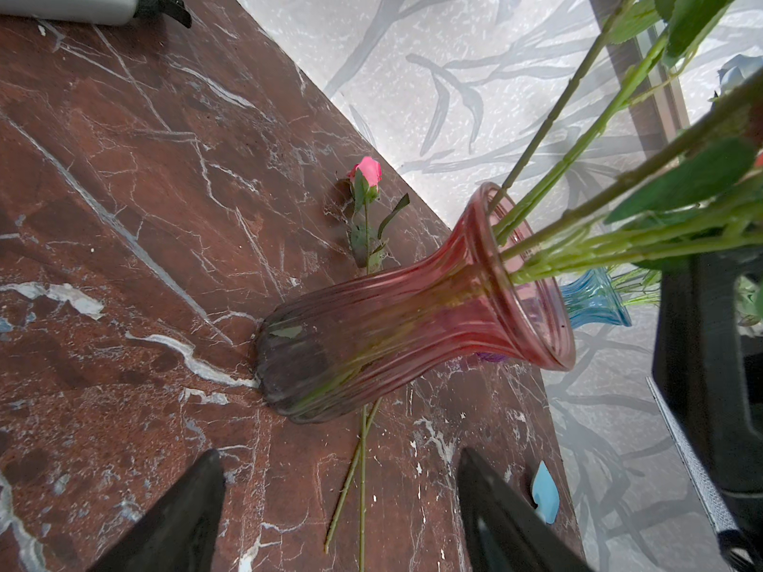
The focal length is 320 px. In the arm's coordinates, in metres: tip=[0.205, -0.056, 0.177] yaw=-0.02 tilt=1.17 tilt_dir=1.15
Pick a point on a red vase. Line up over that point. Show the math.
Red vase: at (355, 338)
Spot straight below the gripper: (148, 483)
Error right in the image ≈ 0.071 m
Error up in the image ≈ 0.075 m
Image right, in the arm's axes = (cos(yaw), sin(yaw)) = (cos(-0.02), sin(-0.02)) = (1.000, -0.020)
Image up, in the arm's axes = (-sin(yaw), cos(yaw)) = (0.020, 1.000)
Move = error right · image right + error up · image up = 0.071 · (1.000, -0.020) + 0.075 · (0.020, 1.000) = (0.072, 0.074) m
Target = tip + move = (0.205, -0.056) + (0.072, 0.074) = (0.277, 0.018) m
Length of the move = √(0.072² + 0.074²) = 0.103 m
Lined up already (within 0.02 m)? 0.103 ≥ 0.02, so no
